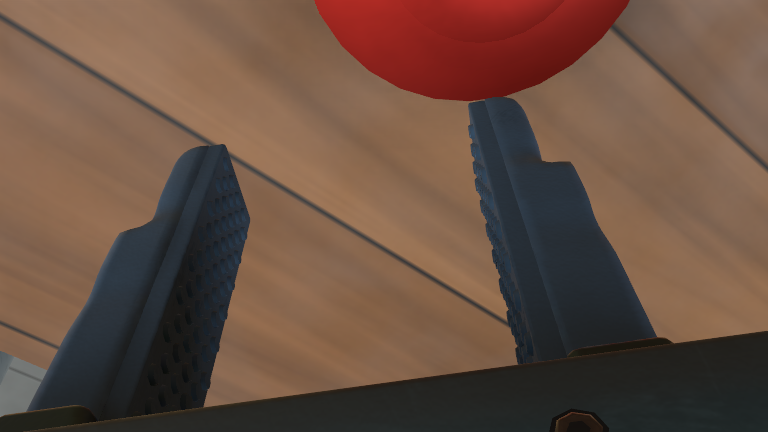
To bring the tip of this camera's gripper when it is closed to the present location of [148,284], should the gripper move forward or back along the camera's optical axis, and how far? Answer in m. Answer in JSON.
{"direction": "back", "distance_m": 0.043}

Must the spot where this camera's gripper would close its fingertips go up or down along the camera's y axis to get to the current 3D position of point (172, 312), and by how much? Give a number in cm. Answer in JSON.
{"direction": "down", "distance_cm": 2.6}

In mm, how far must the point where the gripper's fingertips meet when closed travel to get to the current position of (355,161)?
117

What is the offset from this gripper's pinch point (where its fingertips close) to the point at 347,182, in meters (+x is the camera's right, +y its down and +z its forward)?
(-0.008, -0.002, 0.121)

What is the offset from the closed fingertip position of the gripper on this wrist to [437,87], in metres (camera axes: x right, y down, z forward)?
(0.023, -0.028, 0.063)

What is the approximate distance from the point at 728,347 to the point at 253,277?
24.5 cm

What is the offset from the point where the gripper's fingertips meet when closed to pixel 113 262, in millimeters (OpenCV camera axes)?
(-38, 19, -36)

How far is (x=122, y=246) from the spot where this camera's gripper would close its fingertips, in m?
0.05

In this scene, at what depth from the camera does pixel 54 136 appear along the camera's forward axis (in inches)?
9.93

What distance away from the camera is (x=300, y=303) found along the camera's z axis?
30.2cm

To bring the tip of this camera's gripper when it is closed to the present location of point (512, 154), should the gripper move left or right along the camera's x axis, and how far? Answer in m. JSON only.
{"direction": "right", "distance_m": 0.029}

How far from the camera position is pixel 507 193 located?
0.11 m

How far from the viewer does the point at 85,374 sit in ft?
0.31

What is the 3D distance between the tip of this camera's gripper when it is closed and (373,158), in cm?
11.7

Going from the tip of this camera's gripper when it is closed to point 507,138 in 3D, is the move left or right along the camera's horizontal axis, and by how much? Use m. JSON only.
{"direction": "right", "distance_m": 0.029}

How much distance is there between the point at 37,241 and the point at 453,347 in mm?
179

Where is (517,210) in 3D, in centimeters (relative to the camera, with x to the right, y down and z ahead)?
(2.1, -0.1, 11.0)

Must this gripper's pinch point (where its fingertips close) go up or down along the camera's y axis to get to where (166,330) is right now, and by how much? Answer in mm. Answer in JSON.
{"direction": "down", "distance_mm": 28}

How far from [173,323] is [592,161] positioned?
208 mm

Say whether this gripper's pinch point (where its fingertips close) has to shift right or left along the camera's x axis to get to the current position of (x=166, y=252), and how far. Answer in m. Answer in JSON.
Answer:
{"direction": "left", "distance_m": 0.029}
